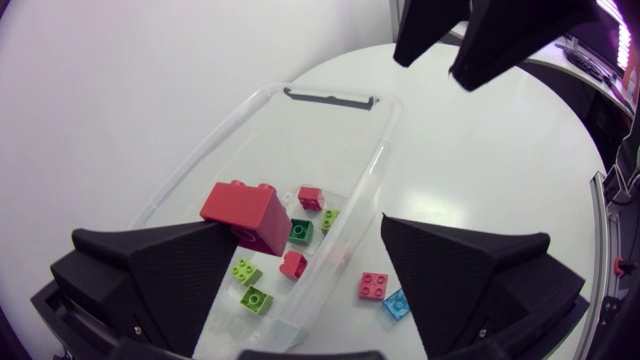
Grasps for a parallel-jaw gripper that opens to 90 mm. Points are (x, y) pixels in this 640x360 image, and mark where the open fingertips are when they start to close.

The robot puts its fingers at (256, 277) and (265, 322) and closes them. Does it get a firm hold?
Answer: No

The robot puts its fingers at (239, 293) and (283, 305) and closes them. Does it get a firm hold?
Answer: Yes

